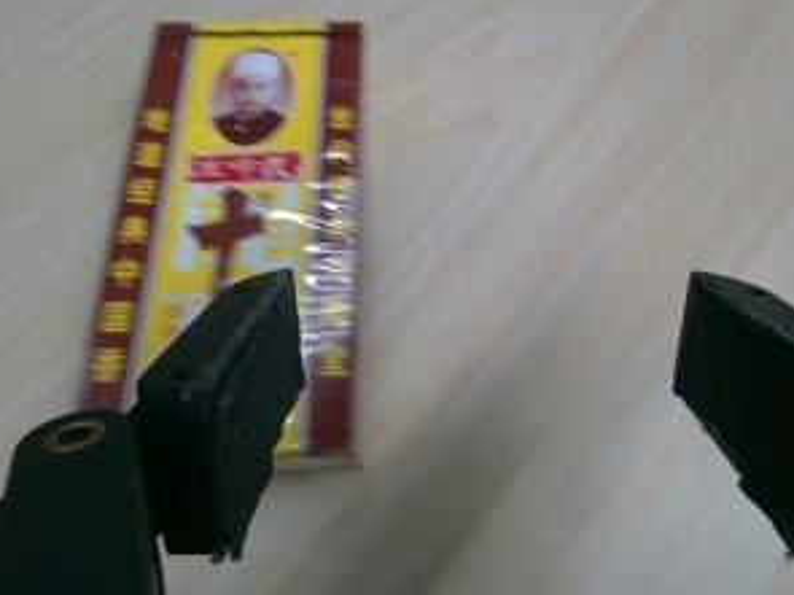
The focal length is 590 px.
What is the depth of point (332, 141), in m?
0.150
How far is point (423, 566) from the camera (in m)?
0.134
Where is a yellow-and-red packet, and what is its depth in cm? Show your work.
Pixel: (238, 208)
Edge pixels: (114, 238), (356, 246)
Size in pixels = √((356 − 114)² + (246 − 238)²) = 242 px
Real size ≈ 5.8 cm
Depth = focal length × real size / size in pixels = 590 × 5.8 / 242 = 14.1 cm
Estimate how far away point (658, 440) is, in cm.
14.7
